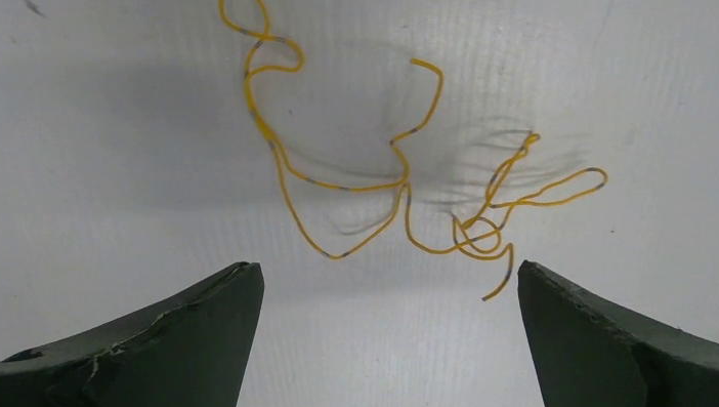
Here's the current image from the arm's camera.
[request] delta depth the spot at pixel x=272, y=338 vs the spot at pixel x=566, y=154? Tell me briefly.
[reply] About 30 mm.
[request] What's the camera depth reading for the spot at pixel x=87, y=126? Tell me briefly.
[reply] Roughly 172 mm from the viewpoint.
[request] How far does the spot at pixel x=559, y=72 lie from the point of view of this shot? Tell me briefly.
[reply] It's 169 mm away.
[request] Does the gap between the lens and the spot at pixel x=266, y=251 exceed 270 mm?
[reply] Nope
